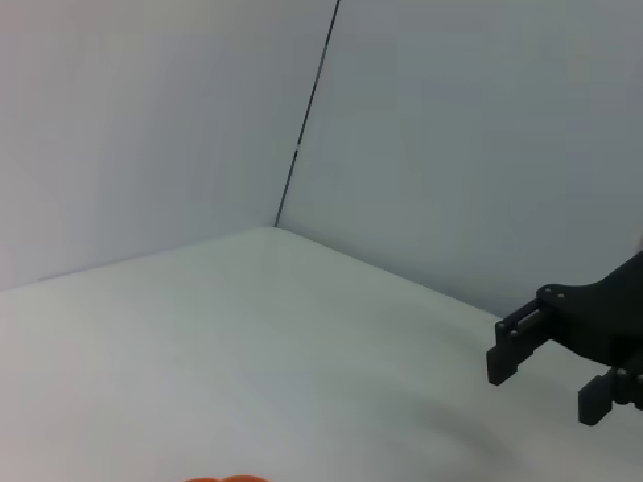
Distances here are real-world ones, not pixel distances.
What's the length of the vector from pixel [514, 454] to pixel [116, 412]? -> 27.1 cm
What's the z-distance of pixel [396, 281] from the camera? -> 85.3 cm
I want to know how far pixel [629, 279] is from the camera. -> 46.7 cm
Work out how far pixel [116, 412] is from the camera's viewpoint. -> 46.4 cm
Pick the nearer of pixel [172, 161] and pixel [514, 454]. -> pixel [514, 454]
